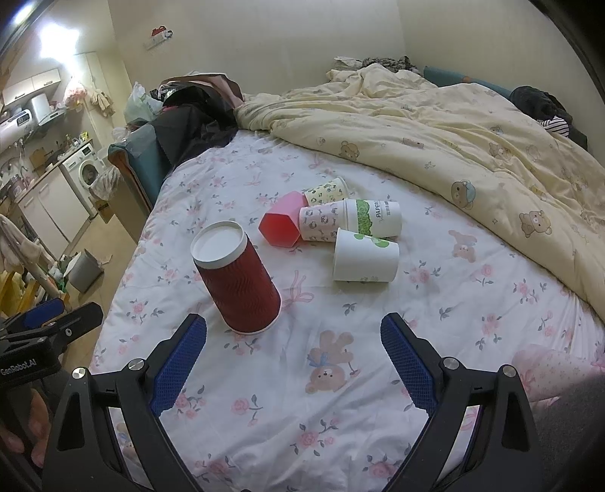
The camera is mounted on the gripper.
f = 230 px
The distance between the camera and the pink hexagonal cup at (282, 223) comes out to 35.3 centimetres.
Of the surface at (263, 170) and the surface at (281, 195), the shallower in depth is the surface at (281, 195).
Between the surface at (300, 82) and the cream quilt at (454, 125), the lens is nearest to the cream quilt at (454, 125).
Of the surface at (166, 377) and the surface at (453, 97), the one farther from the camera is the surface at (453, 97).
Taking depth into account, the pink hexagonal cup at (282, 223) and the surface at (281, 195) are 16.6 centimetres apart.
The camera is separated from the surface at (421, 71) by 102.8 centimetres.
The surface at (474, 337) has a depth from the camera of 20.1 centimetres.
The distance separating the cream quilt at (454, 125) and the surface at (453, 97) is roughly 23.1 centimetres.
